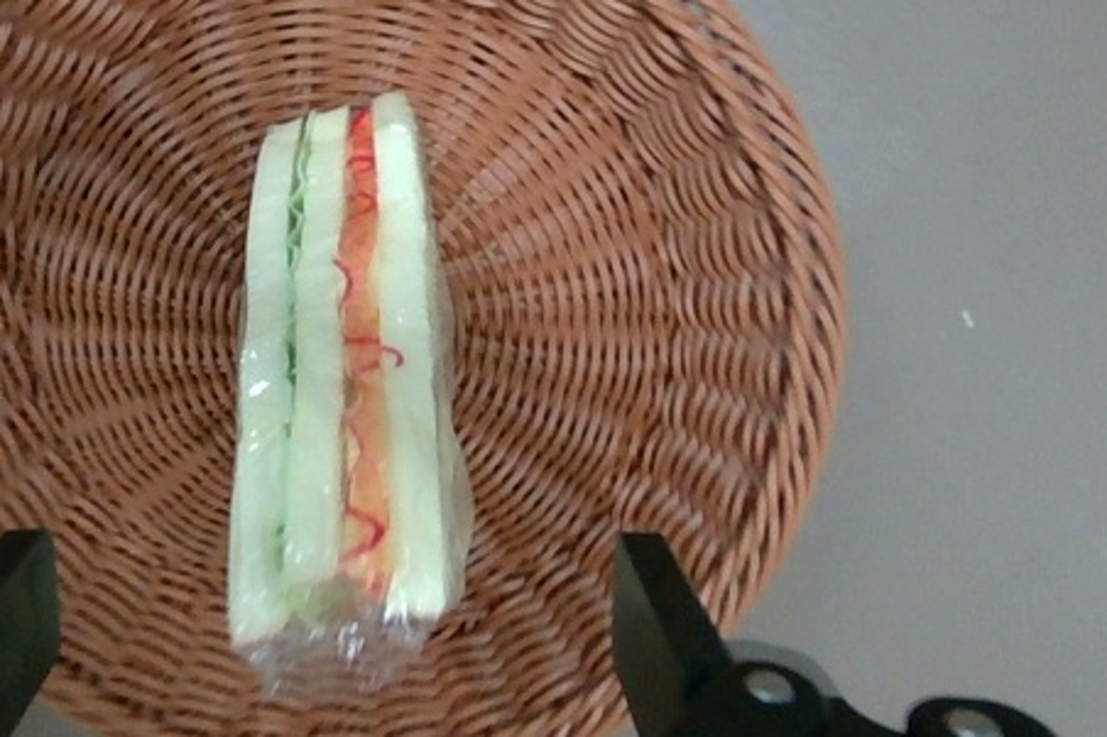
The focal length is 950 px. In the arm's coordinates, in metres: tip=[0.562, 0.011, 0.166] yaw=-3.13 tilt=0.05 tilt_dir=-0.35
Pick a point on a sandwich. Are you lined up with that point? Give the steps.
Sandwich: pixel (339, 380)
Where the gripper would land: (370, 428)
Offset right in the picture ≈ -0.008 m
Offset up in the picture ≈ 0.009 m
Picture right, in the arm's axes = (cos(yaw), sin(yaw)) = (cos(-3.13), sin(-3.13)) = (-1.000, -0.012)
Picture up, in the arm's axes = (-sin(yaw), cos(yaw)) = (0.012, -1.000)
Move = offset right × picture right + offset up × picture up = -0.008 × (-1.000, -0.012) + 0.009 × (0.012, -1.000) = (0.008, -0.009) m
New position = tip + move = (0.562, 0.011) + (0.008, -0.009) = (0.570, 0.002) m
Distance to move = √(0.008² + (-0.009)²) = 0.012 m
Lined up (within 0.02 m)? 0.012 < 0.02, so yes
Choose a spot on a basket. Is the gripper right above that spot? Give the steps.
Basket: pixel (18, 84)
Where the gripper would land: (370, 428)
Offset right in the picture ≈ -0.110 m
Offset up in the picture ≈ 0.081 m
Picture right, in the arm's axes = (cos(yaw), sin(yaw)) = (cos(-3.13), sin(-3.13)) = (-1.000, -0.012)
Picture up, in the arm's axes = (-sin(yaw), cos(yaw)) = (0.012, -1.000)
Move = offset right × picture right + offset up × picture up = -0.110 × (-1.000, -0.012) + 0.081 × (0.012, -1.000) = (0.111, -0.080) m
New position = tip + move = (0.562, 0.011) + (0.111, -0.080) = (0.673, -0.069) m
Distance to move = √(0.111² + (-0.080)²) = 0.137 m
Lined up (within 0.02 m)? 0.137 ≥ 0.02, so no
